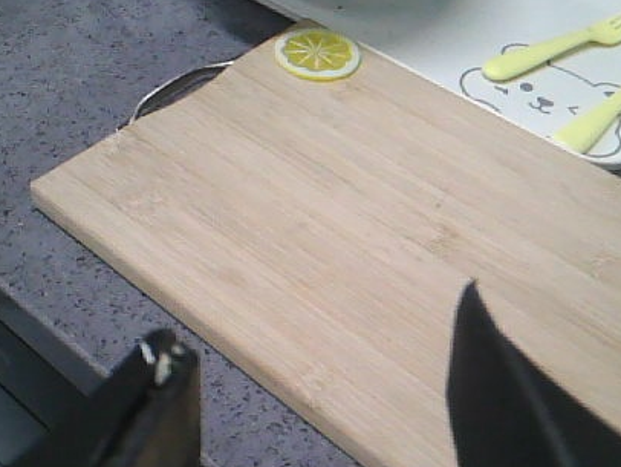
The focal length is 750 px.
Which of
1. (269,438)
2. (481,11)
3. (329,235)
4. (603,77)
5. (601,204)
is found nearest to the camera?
(269,438)

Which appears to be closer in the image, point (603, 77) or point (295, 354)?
point (295, 354)

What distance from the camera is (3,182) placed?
0.413 meters

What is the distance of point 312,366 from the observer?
0.341m

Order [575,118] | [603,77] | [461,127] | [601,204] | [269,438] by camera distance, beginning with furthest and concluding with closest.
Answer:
1. [603,77]
2. [575,118]
3. [461,127]
4. [601,204]
5. [269,438]

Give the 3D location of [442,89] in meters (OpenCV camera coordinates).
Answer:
(0.087, -0.094, 0.489)

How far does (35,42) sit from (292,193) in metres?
0.224

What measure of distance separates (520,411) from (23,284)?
0.329 meters

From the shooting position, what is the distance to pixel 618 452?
0.258 feet

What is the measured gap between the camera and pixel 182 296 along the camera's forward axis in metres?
0.360

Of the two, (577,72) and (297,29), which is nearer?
(297,29)

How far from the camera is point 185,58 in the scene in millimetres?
507

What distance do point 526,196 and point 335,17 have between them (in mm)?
218

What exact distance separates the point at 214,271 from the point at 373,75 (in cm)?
19.3

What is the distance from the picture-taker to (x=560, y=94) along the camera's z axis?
0.523 meters

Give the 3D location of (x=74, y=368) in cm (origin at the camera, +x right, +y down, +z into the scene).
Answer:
(-11.2, 6.3, 36.3)

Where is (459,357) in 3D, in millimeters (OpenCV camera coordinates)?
(20, 17, 103)

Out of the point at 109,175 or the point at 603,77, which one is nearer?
the point at 109,175

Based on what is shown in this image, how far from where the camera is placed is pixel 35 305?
14.40 inches

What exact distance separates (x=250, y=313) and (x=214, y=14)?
27.9 centimetres

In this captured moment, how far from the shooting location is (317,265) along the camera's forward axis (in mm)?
379

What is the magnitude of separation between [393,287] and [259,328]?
7.1cm

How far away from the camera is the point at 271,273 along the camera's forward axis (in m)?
0.373
